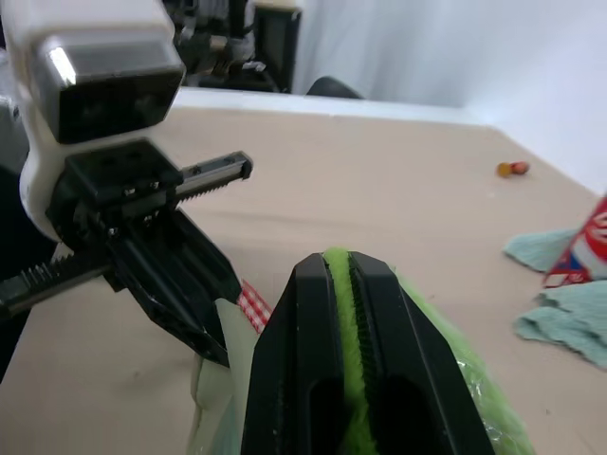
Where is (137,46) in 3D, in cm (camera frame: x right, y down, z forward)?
(-5.7, -6.2, 12.7)

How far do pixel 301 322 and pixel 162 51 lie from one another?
0.12m

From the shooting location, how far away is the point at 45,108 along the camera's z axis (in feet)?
0.41

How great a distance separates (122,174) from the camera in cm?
15.3

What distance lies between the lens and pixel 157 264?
15.2cm

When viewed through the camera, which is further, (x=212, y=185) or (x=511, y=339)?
(x=511, y=339)

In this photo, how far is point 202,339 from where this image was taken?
140 millimetres

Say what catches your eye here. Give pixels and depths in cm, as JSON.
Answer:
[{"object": "keychain", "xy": [353, 370], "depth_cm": 6.4}]

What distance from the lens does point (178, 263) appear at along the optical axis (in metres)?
0.16

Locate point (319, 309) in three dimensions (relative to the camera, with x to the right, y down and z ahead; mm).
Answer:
(3, 15, 68)

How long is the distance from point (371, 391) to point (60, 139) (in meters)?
0.14

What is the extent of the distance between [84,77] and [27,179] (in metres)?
0.08

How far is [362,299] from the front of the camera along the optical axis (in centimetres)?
7.1

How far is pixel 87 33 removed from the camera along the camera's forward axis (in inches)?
4.63

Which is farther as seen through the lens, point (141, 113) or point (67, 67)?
point (141, 113)

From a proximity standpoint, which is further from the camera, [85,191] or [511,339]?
[511,339]

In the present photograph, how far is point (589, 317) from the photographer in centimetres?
33.7

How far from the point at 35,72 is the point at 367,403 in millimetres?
134
